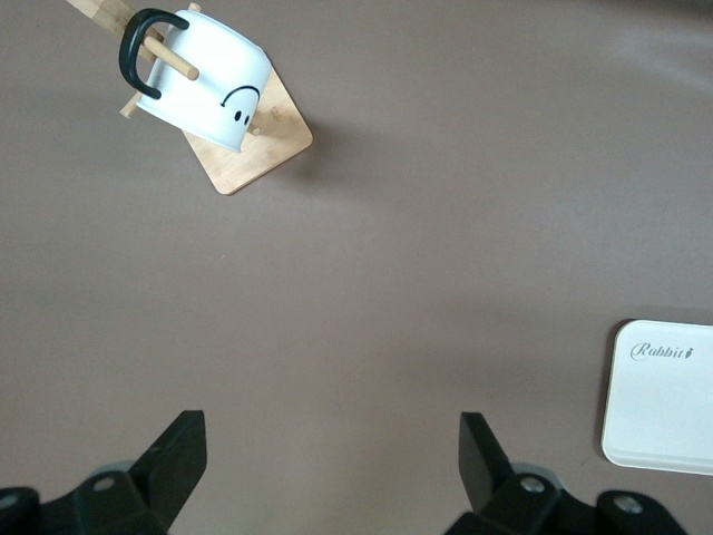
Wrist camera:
side-to-side offset of the cup located at x=214, y=106 from fingertips
Something like 110mm to the left.
Give the along-axis distance from the fingertip plane to the cup located at x=214, y=106.
The cup located at x=214, y=106 is 207mm ahead.
What is the vertical displacement of the cup located at x=214, y=106 from the gripper axis in the gripper's own frame?
About 182mm up.
